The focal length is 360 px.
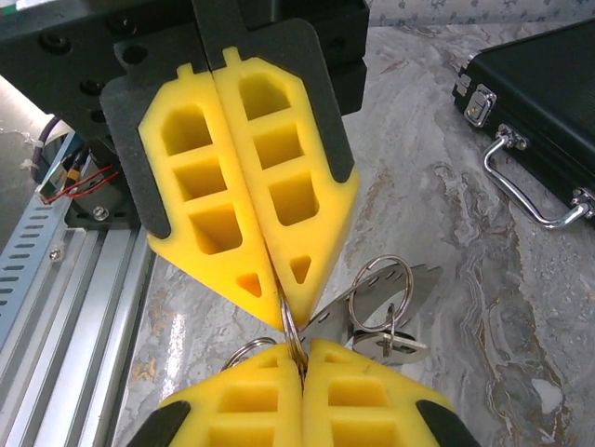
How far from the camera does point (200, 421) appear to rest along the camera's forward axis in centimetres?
5.9

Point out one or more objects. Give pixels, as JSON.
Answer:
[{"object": "keyring", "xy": [291, 326]}]

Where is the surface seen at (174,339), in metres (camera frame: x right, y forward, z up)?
(-0.094, 0.273, -0.087)

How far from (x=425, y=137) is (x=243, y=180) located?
0.362 metres

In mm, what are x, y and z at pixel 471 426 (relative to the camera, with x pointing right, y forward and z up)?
(113, 234, -132)

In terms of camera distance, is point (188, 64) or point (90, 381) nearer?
point (188, 64)

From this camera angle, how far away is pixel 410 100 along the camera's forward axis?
0.442m

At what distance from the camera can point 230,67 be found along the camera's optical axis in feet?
0.273

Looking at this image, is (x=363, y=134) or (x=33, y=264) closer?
(x=33, y=264)

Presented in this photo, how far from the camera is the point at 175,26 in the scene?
0.299 feet

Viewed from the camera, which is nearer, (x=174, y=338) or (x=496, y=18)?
(x=174, y=338)

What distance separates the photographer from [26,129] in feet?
1.385

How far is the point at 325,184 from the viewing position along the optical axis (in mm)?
84

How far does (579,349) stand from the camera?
0.262 m

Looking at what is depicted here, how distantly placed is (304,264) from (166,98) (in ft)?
0.164

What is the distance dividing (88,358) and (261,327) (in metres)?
0.129

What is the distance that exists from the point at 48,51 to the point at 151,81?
0.029 meters

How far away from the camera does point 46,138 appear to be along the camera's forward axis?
39.9cm
